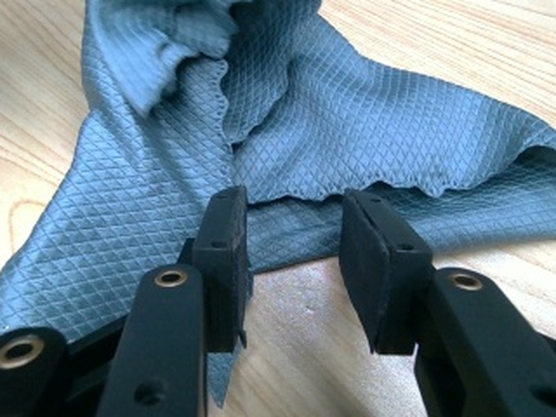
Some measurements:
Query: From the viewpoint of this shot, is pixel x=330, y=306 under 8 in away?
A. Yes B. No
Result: A
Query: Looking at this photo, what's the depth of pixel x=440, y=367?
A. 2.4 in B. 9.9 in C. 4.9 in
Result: A
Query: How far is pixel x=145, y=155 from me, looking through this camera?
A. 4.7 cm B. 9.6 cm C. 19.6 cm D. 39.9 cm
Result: B
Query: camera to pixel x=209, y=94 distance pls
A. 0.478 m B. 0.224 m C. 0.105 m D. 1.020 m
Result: C
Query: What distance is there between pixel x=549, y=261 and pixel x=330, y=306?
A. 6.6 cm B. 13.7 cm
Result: A
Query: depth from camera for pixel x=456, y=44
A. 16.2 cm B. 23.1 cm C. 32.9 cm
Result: A
